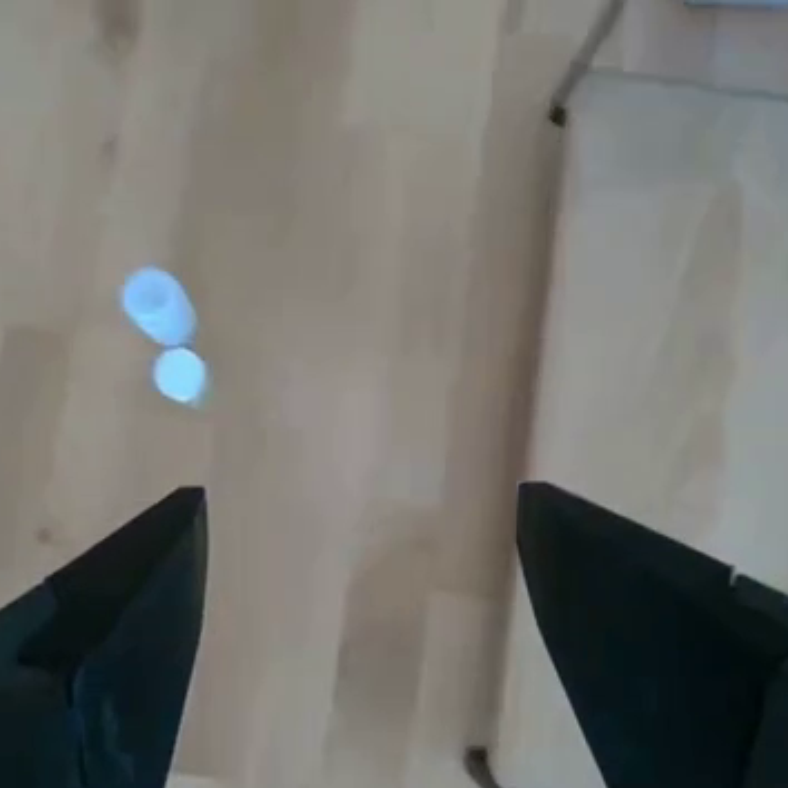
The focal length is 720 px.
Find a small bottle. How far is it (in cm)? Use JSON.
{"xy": [156, 303], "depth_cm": 38.6}
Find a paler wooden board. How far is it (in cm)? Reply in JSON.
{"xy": [720, 390], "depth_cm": 39.1}
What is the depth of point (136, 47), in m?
0.478
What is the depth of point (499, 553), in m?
0.424
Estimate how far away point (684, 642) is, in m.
0.069
